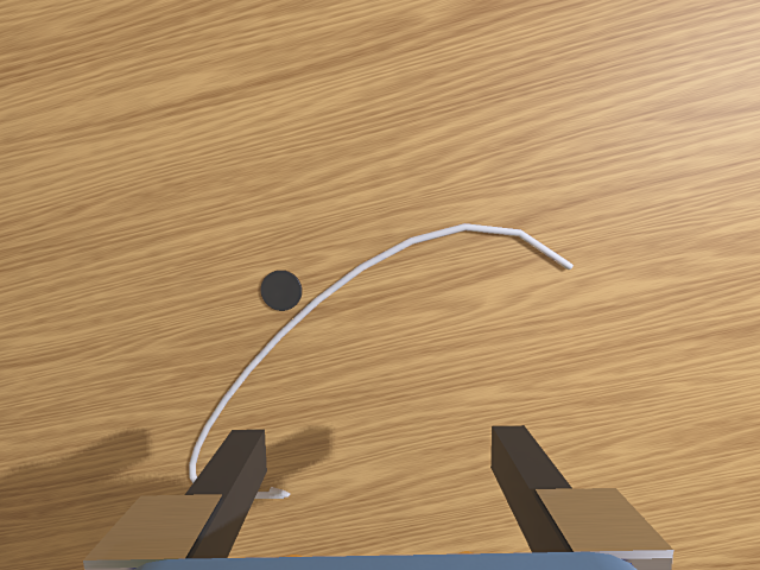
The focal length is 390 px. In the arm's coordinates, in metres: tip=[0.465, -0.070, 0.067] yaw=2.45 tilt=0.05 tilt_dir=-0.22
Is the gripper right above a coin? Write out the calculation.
Coin: pixel (280, 290)
Going straight down, the gripper lands at: (383, 369)
Offset right in the image ~ -0.055 m
Offset up in the image ~ 0.046 m
Image right, in the arm's axes = (cos(yaw), sin(yaw)) = (cos(2.45), sin(2.45)) = (-0.770, 0.638)
Image up, in the arm's axes = (-sin(yaw), cos(yaw)) = (-0.638, -0.770)
Move = offset right * image right + offset up * image up = -0.055 * (-0.770, 0.638) + 0.046 * (-0.638, -0.770) = (0.013, -0.071) m
Goal = tip + move = (0.465, -0.070) + (0.013, -0.071) = (0.478, -0.141) m
Length of the move = sqrt(0.013**2 + (-0.071)**2) = 0.072 m
Lined up (within 0.02 m)? 0.072 >= 0.02, so no
